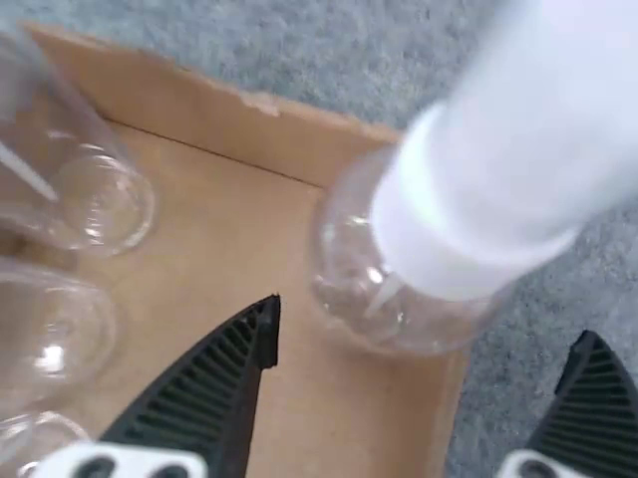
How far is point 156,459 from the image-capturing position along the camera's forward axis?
73 mm

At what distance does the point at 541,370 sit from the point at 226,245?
0.14 meters

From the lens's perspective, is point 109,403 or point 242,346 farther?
point 109,403

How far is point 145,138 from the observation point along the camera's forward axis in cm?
20.4

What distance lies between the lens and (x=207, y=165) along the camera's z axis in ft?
0.66

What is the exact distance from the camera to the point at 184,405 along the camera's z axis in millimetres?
90

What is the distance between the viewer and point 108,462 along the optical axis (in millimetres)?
71

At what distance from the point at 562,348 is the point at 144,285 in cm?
16.9

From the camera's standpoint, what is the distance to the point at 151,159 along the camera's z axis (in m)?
0.20

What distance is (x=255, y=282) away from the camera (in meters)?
0.19

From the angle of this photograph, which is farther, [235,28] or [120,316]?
[235,28]

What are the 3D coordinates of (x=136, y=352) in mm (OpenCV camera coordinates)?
(-77, 45, 180)

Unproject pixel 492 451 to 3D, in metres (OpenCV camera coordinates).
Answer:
(0.060, 0.077, 0.165)

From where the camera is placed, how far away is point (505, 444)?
0.17 m

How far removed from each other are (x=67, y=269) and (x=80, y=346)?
3.3cm

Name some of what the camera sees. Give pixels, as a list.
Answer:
- corner bottle (399, 288)

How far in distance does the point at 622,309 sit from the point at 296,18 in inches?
7.62

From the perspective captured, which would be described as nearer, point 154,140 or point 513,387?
point 513,387
